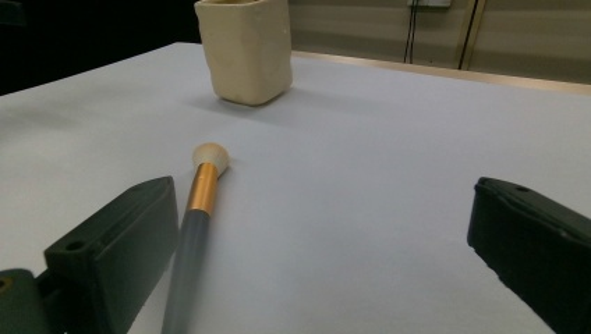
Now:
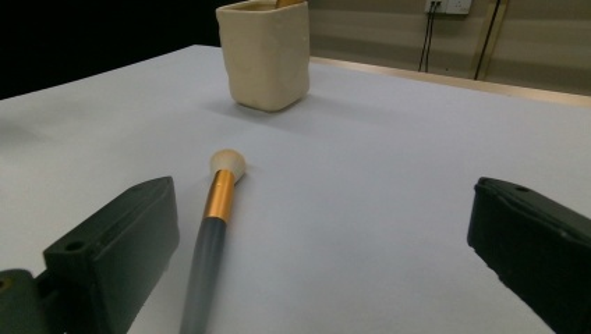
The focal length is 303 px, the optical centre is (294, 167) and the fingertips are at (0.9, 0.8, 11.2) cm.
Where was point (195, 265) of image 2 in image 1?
[178, 258]
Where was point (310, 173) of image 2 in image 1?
[294, 164]
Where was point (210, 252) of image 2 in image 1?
[193, 246]
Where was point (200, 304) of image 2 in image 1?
[183, 297]
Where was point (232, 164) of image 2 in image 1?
[214, 158]
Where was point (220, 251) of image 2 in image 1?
[204, 244]
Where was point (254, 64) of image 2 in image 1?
[235, 58]
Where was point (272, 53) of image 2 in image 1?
[253, 46]
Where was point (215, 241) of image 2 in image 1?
[198, 234]
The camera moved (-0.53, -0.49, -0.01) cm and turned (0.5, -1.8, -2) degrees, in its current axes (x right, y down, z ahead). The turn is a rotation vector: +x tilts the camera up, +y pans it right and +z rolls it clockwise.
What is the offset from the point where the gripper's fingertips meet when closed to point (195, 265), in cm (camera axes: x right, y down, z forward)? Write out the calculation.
In image 1: (178, 258)
Lens distortion: small
Corrected for the turn = (178, 258) rotated by (-0.5, 1.8, 2) degrees = (185, 256)
Shift in x = 185 - 195 = -10 px
Pixels from centre = 185 - 294 = -109 px
Depth = (focal length * move right - pixels from centre * move ahead) / shift = (303 * (-0.53) - (-109) * (-0.01)) / (-10) = (-160.59 - 1.09) / (-10) = -161.68 / (-10) = 16.2 cm
Right of the camera = (x - centre x) * depth / focal length = (195 - 294) * 16.2 / 303 = -5.3 cm
Down from the camera = (y - centre y) * depth / focal length = (265 - 167) * 16.2 / 303 = 5.2 cm
From the fingertips = (right, down, depth) - fingertips = (-5.3, 5.2, 16.2) - (0.9, 0.8, 11.2) = (-6.2, 4.4, 5.0) cm
If I closed now, would that point be between the fingertips? no
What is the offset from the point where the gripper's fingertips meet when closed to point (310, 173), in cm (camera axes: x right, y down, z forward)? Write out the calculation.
In image 1: (294, 164)
Lens distortion: small
Corrected for the turn = (294, 164) rotated by (-0.5, 1.8, 2) degrees = (304, 167)
Shift in x = 304 - 310 = -6 px, too small to triangulate
Depth by eye: about 25.5 cm
Right of the camera = (x - centre x) * depth / focal length = (310 - 294) * 25.5 / 303 = 1.3 cm
Down from the camera = (y - centre y) * depth / focal length = (173 - 167) * 25.5 / 303 = 0.5 cm
From the fingertips = (right, down, depth) - fingertips = (1.3, 0.5, 25.5) - (0.9, 0.8, 11.2) = (0.4, -0.3, 14.3) cm
If I closed now, would that point be between the fingertips? no
